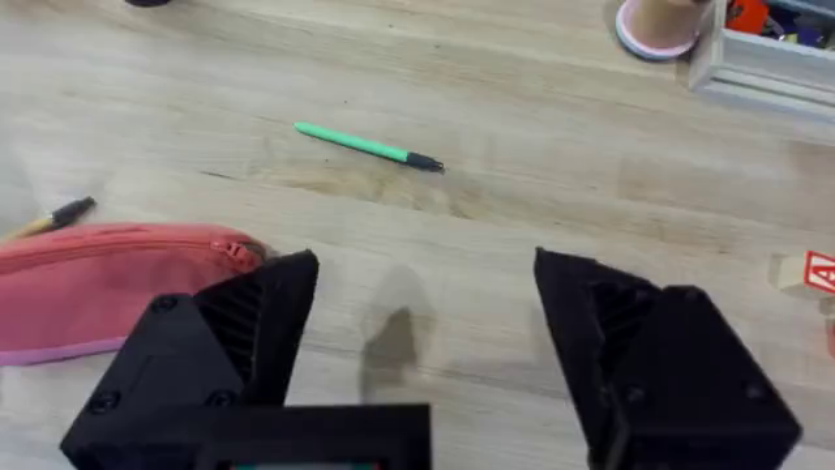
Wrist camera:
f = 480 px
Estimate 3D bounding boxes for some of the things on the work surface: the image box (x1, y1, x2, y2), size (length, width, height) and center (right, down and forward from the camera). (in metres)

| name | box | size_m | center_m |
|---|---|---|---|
| green pen | [294, 123, 445, 172] | [0.142, 0.012, 0.015] | [-0.046, -0.079, 0.438] |

